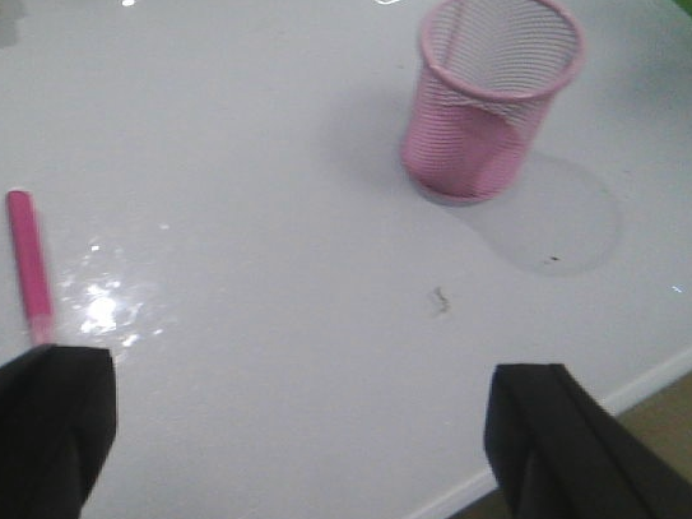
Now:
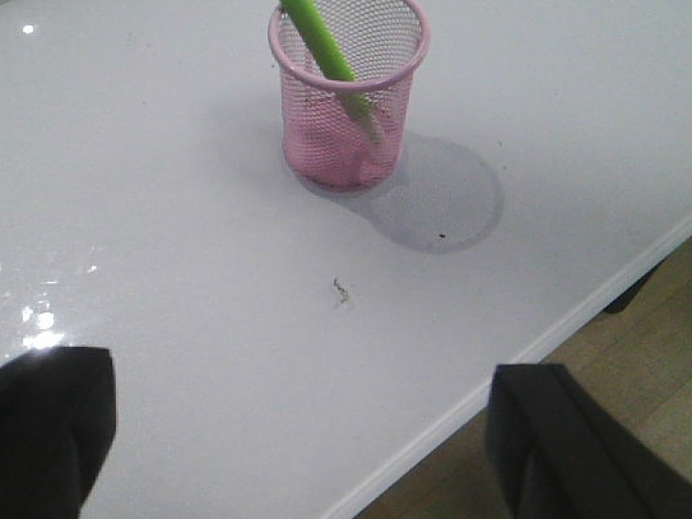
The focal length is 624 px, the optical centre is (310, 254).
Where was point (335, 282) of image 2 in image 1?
[437, 291]
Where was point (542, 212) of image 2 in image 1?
[663, 249]
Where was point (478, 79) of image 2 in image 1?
[607, 102]
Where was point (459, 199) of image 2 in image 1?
[575, 224]
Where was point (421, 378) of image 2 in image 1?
hidden
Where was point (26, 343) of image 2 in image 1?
[132, 307]
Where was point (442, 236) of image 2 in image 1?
[554, 259]
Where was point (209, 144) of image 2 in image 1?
[324, 136]
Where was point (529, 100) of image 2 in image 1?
[660, 130]
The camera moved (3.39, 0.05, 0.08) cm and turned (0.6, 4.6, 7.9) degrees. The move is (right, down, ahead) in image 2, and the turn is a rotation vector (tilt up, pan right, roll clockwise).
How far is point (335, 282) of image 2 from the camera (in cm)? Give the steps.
Match in image 1: (437, 291)
Lens distortion: small
Without the rotation = (437, 291) rotated by (-0.6, -4.6, -7.9) degrees = (390, 283)
Parallax in x = 390 − 335 = 55 px
Pixels from centre = 390 − 310 = 80 px
Depth = (focal length × move right − pixels from centre × move ahead) / parallax = (624 × 3.39 − 80 × 0.08) / 55 = (2115.36 − 6.4) / 55 = 2108.96 / 55 = 38.3 cm
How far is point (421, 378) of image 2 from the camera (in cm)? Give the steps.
Match in image 1: hidden, so can't triangulate
Depth by eye ≈ 35.0 cm
